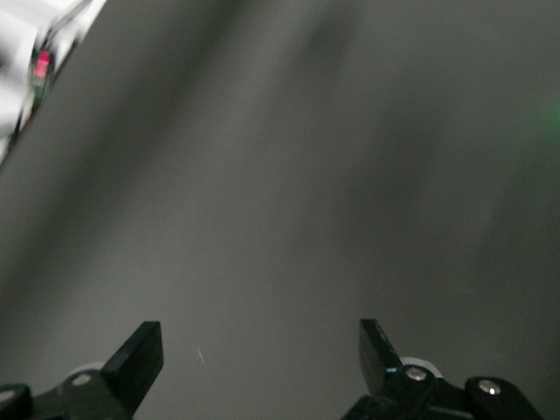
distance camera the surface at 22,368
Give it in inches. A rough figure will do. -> 22 in
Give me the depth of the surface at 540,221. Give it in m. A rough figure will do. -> 0.71 m
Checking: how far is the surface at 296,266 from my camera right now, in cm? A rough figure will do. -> 63 cm
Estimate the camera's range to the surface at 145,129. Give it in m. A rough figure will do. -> 0.59 m
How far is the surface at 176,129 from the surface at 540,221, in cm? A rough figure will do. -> 76 cm
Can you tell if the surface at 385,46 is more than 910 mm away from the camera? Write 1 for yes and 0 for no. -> 0
